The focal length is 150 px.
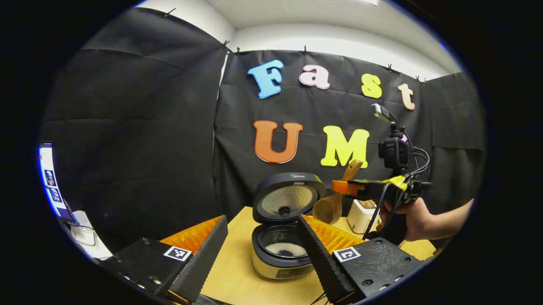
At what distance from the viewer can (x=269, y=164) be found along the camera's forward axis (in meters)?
0.953

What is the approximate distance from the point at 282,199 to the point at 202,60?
98.6 centimetres

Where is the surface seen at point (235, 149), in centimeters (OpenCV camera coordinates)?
(-23.7, -2.1, 95.1)

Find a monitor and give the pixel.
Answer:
(49, 180)

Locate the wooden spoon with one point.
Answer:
[328, 209]

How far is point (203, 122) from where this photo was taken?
2.755 ft

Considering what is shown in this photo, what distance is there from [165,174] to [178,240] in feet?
2.383

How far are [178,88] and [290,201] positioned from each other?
0.811m

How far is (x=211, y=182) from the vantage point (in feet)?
3.141

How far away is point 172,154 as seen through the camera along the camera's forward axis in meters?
0.663

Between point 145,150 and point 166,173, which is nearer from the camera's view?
point 145,150

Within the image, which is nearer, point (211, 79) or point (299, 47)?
point (211, 79)

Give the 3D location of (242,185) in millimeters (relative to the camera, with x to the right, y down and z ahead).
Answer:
(-195, 255, 971)

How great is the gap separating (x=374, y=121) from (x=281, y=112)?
67.3cm

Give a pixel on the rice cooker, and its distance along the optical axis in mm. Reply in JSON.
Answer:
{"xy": [278, 264], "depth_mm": 262}

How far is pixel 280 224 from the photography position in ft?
1.519

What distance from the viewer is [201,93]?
778 mm

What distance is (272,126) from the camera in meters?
0.954

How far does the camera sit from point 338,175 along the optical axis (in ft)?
2.937

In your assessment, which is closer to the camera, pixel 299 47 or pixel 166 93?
pixel 166 93
